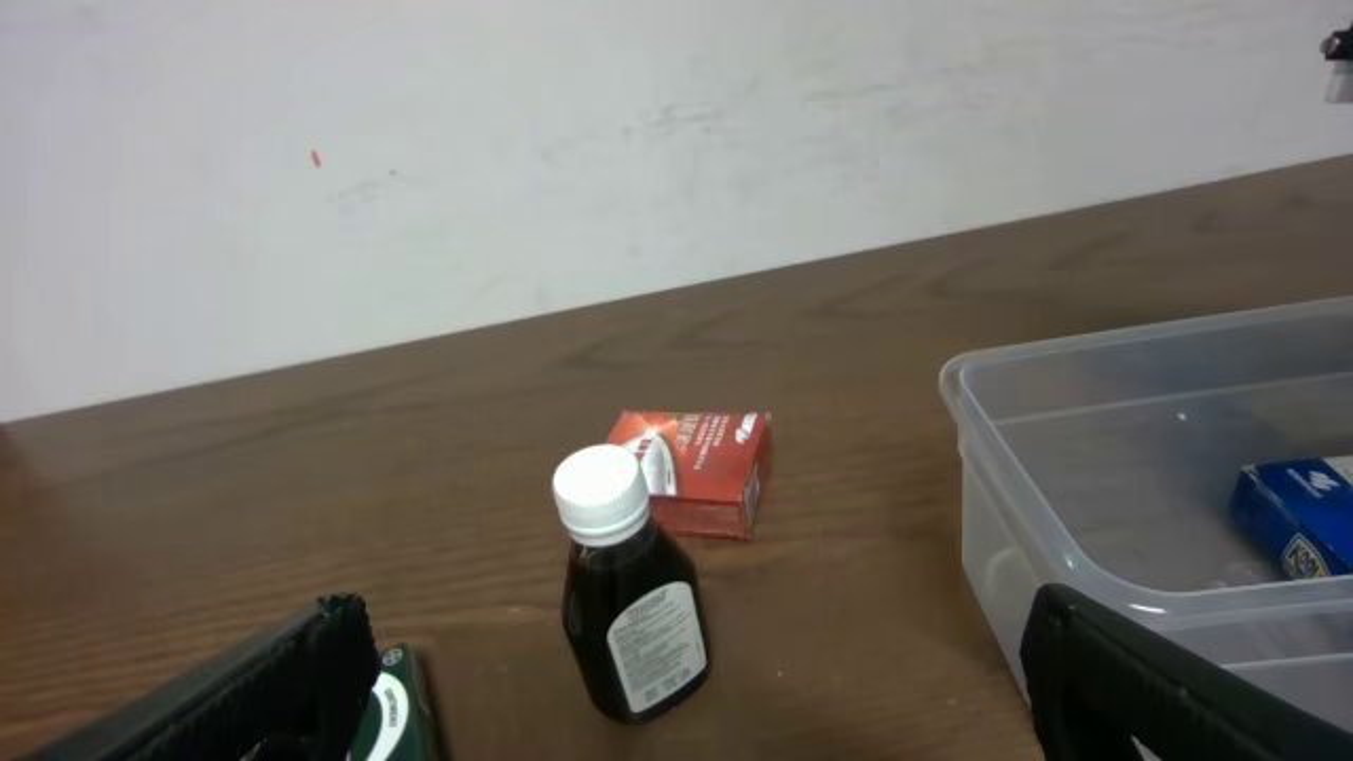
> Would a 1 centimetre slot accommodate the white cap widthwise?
Nope.
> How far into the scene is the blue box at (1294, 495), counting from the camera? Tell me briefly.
Looks like 26.4 centimetres.
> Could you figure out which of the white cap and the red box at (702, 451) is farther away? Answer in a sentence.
The red box lies farther out.
